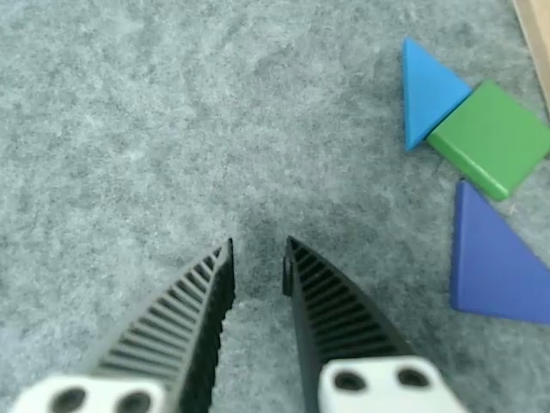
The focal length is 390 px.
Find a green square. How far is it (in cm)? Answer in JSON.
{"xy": [493, 139], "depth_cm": 14.4}
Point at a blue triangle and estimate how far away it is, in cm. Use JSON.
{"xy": [434, 90], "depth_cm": 15.2}
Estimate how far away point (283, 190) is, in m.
0.157
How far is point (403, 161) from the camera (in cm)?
15.5
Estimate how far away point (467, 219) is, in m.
0.142
